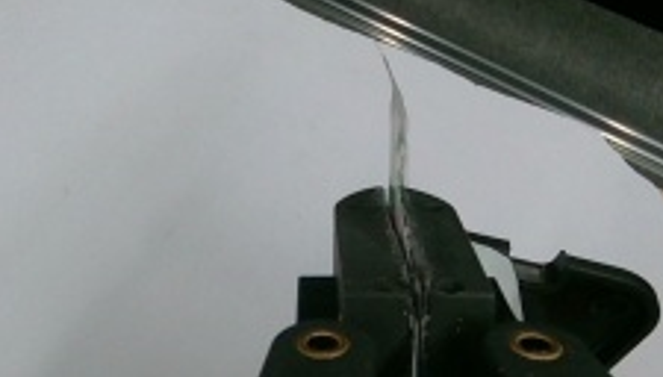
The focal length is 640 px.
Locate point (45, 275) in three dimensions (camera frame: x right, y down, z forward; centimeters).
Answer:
(-13.1, 4.0, 29.2)

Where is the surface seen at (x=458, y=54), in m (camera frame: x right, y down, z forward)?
(0.284, -0.300, 1.435)

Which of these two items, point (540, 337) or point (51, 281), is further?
point (51, 281)

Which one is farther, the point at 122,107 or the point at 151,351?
the point at 122,107

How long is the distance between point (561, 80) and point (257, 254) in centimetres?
130.4

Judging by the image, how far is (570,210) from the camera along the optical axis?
14.16 inches

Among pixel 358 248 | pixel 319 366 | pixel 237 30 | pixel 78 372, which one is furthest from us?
pixel 237 30

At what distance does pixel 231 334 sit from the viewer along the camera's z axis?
291mm

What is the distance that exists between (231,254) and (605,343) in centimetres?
19.2

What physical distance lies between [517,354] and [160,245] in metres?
0.261

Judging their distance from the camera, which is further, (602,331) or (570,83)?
(570,83)

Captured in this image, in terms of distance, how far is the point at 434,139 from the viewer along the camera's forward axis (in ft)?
1.224

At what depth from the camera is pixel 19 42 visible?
14.26 inches

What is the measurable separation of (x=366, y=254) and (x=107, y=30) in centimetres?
33.0

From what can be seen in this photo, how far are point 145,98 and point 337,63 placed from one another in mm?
117

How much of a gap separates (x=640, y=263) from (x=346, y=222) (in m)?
0.290

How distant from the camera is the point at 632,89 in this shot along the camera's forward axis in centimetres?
148.3

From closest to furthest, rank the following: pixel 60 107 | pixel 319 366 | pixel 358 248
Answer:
pixel 319 366, pixel 358 248, pixel 60 107

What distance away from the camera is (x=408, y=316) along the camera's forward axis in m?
0.084

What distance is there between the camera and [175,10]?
1.300 feet

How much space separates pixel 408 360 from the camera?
83 millimetres

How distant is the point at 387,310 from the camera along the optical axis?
8.4cm

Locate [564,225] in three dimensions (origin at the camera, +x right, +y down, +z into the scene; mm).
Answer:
(129, 21, 354)
